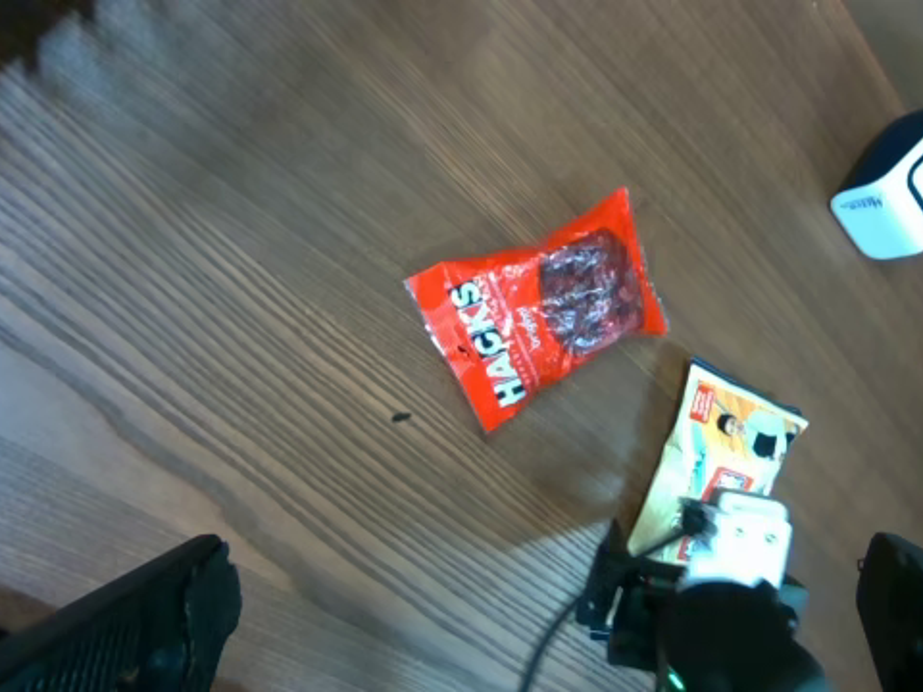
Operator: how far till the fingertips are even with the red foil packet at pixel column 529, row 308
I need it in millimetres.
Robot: 308 mm
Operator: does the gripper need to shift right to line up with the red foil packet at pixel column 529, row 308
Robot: no
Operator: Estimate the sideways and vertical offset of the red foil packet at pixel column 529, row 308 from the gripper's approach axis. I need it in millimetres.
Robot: left by 13 mm, then down by 85 mm
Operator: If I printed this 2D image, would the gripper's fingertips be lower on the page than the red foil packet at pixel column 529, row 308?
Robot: yes
